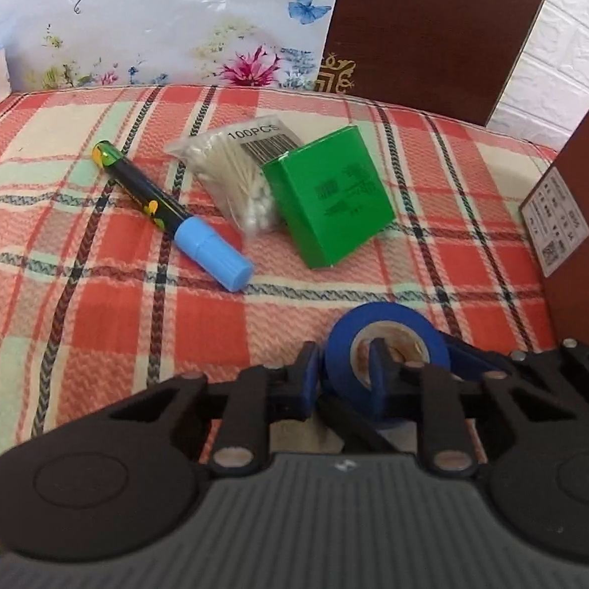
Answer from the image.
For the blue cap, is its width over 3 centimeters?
no
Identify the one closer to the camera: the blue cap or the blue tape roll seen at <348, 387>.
the blue tape roll
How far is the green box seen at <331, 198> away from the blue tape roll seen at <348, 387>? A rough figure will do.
10 centimeters
